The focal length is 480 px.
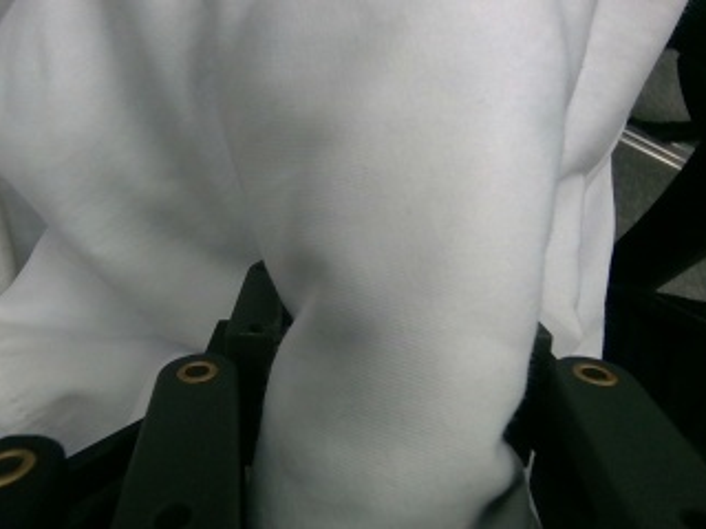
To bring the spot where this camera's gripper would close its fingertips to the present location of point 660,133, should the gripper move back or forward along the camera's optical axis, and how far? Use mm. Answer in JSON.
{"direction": "forward", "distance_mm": 1179}

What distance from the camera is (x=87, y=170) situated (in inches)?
4.40

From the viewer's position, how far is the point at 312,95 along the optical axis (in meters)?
0.069

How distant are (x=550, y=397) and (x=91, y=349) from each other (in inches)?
4.74

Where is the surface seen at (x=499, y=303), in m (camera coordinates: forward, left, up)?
(0.060, -0.018, -0.005)

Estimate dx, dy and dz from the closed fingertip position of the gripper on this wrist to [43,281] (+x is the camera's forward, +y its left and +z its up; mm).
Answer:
(26, 97, 2)

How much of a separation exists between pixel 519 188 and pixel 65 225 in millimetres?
110

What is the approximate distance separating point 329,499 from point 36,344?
11.3 cm

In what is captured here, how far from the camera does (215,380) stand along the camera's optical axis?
68mm

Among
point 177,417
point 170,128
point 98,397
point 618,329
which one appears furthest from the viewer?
point 618,329

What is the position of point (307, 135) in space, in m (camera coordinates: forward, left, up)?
(0.069, 0.007, 0.019)

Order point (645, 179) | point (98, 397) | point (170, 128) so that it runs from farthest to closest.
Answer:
1. point (645, 179)
2. point (98, 397)
3. point (170, 128)

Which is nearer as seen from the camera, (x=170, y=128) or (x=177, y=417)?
(x=177, y=417)

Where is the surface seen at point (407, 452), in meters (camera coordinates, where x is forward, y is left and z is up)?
(0.059, -0.007, -0.023)

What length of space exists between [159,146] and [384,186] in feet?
0.230

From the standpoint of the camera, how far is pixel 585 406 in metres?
0.066

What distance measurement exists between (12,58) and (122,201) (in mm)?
43

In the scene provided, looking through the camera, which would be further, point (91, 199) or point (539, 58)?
point (91, 199)

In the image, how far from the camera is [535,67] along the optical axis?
6.5 cm

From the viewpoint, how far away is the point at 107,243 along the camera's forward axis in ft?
0.387

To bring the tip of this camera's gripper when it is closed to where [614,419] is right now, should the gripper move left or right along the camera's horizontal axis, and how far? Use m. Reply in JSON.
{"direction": "right", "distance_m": 0.031}

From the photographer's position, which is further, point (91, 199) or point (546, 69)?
point (91, 199)

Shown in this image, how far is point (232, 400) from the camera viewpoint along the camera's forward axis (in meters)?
0.064

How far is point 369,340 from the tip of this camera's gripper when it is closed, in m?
0.052

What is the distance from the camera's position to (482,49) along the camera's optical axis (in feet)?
0.208

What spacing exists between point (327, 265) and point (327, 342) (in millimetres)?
11

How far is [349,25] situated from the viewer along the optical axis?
6.7 cm
